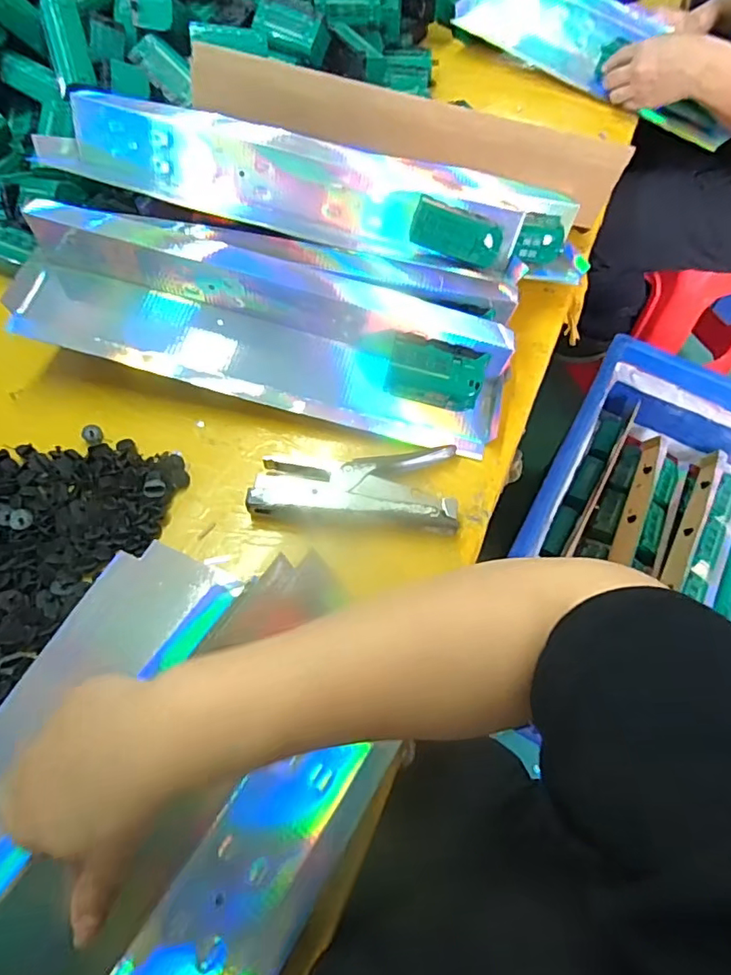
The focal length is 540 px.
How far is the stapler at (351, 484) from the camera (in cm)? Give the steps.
Edge pixels: (249, 512), (455, 500)
True size ~ 18.6 cm
Size in the image = sqrt((455 - 249)**2 + (512 - 500)**2) = 206 px
Depth = focal length * true size / size in the image = 540 * 18.6 / 206 = 48.8 cm
